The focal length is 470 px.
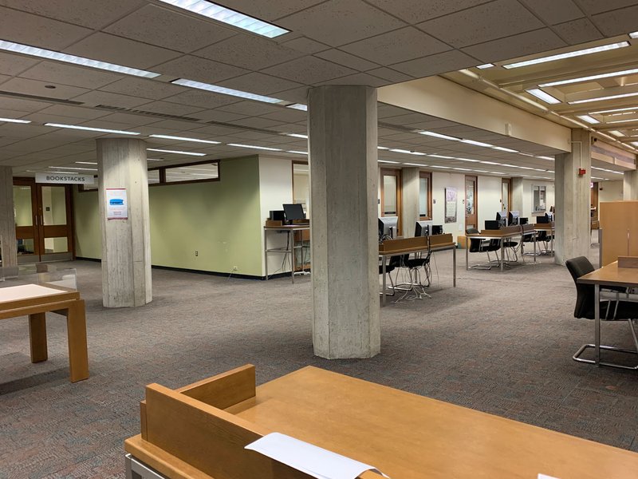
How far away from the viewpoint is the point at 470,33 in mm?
3471

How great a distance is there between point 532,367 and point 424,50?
3.06 m

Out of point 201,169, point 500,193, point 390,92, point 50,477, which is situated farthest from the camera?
point 500,193

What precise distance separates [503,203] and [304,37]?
19.4m

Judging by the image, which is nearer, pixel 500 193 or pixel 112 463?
pixel 112 463

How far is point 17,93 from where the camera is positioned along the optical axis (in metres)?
4.80

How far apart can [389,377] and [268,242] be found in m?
6.75

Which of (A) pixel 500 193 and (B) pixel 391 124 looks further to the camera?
(A) pixel 500 193

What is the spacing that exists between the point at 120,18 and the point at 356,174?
254 centimetres

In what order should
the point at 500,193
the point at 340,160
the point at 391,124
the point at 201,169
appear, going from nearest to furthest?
1. the point at 340,160
2. the point at 391,124
3. the point at 201,169
4. the point at 500,193

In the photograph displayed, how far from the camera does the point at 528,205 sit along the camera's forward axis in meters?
23.3

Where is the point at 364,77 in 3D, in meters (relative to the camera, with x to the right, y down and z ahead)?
(0.44, -1.55, 4.48)

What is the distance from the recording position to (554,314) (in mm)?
6527

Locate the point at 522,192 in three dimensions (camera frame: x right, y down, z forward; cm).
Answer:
(959, -220, 2205)

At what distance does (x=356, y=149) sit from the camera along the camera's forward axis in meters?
4.77

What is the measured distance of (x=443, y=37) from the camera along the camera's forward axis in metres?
3.53

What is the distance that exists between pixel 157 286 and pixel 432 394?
304 inches

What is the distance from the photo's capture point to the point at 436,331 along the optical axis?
19.2 feet

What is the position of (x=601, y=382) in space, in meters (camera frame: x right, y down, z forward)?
(2.45, 1.23, 4.06)

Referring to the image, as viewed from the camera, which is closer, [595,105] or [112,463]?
[112,463]

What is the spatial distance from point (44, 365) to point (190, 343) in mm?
1501

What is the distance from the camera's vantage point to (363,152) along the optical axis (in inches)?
188

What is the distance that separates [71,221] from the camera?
16.8 m
